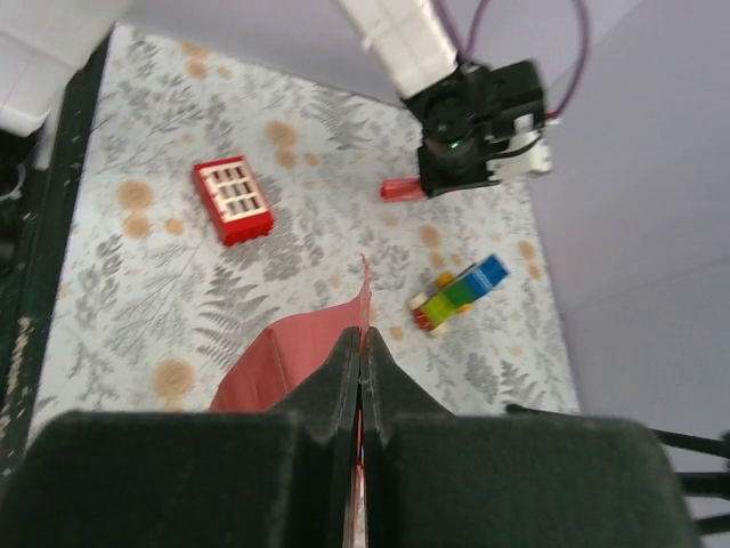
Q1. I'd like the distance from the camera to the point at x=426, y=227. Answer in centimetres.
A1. Close to 69 cm.

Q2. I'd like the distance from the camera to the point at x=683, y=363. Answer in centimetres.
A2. Close to 58 cm.

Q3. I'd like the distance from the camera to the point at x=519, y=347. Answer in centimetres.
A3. Close to 68 cm.

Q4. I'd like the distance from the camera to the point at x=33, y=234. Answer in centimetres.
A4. Close to 45 cm.

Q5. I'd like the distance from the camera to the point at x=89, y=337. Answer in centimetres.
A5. Close to 44 cm.

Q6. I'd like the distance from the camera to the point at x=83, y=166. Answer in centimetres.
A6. Close to 50 cm.

